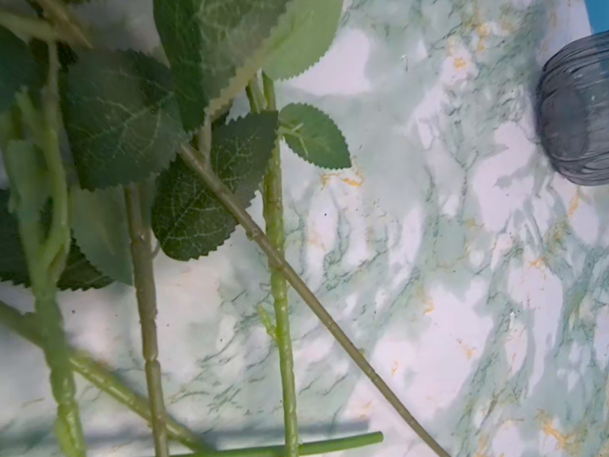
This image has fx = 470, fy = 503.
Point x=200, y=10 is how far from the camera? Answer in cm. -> 10.3 centimeters
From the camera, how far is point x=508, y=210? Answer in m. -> 0.316 meters
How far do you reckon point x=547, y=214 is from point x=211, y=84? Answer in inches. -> 12.5 inches
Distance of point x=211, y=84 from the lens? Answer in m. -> 0.107 meters
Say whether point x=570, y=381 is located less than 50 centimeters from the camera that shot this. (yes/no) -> Yes
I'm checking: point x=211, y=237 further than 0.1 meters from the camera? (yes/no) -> Yes
